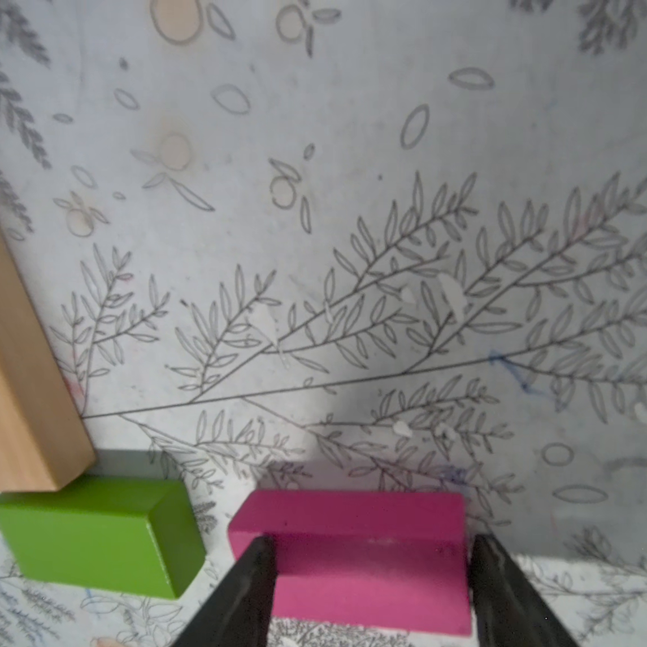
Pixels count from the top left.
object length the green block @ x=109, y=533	2.5 inches
